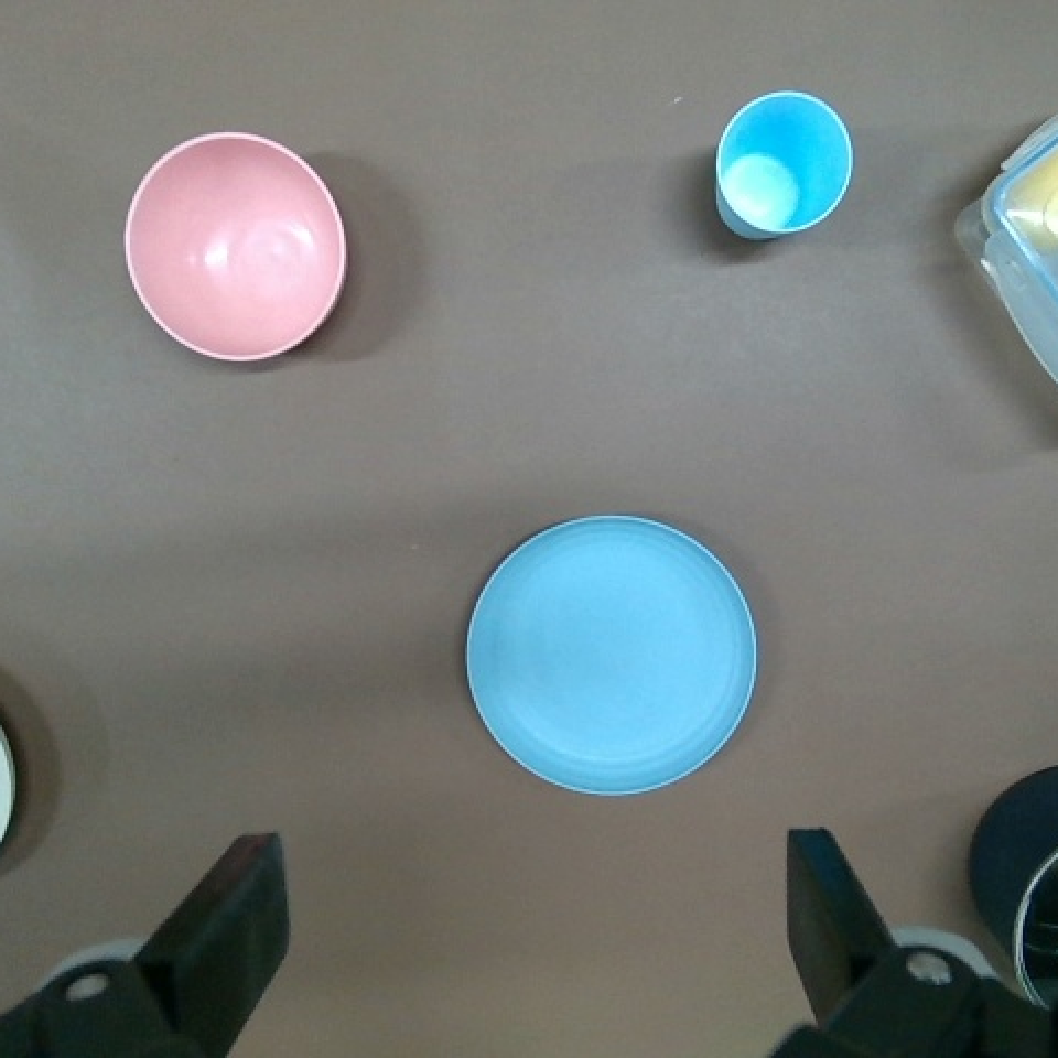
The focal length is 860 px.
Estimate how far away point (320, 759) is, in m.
0.630
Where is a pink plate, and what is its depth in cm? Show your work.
Position in the image: (234, 236)
Opposite edges: (235, 133), (235, 360)
Size in pixels = 360 - 133 = 227 px
Physical size ~ 13.9 cm
Depth = focal length * physical size / size in pixels = 860 * 13.9 / 227 = 52.7 cm
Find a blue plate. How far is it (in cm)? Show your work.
Position in the image: (613, 644)
Opposite edges: (468, 655), (754, 655)
Size in pixels = 754 - 468 = 286 px
Physical size ~ 20.2 cm
Depth = focal length * physical size / size in pixels = 860 * 20.2 / 286 = 60.7 cm
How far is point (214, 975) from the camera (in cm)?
12.1
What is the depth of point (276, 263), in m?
0.563
